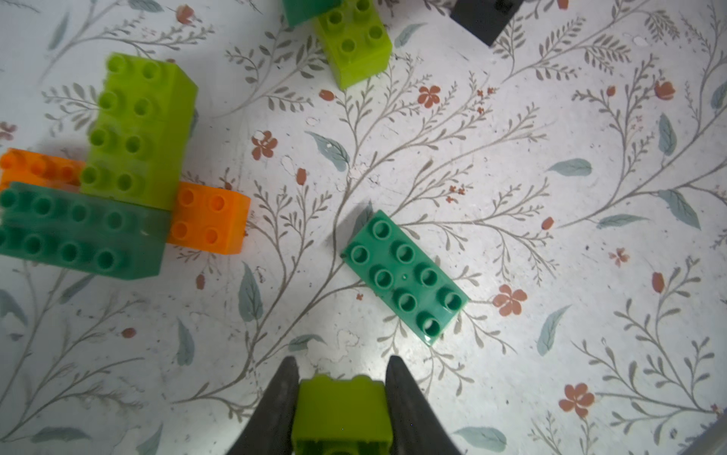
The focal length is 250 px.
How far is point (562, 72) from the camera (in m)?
0.154
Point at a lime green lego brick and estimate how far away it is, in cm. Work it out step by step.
Pixel: (140, 133)
Endpoints: (125, 201), (154, 60)
Span in pixels = sqrt((154 - 125)**2 + (201 - 60)**2) = 144 px
True span ~ 6.3 cm
Distance = focal length * true span / span in pixels = 250 * 6.3 / 144 = 10.9 cm
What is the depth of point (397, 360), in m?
0.089
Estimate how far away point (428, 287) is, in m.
0.126
